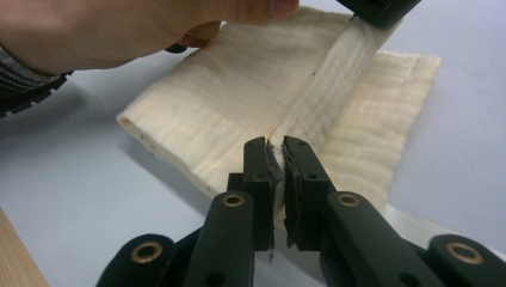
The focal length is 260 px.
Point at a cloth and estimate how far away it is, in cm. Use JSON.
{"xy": [292, 77], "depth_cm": 13.8}
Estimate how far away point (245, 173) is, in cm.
7.8
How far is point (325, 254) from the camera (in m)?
0.072
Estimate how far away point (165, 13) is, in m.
0.128
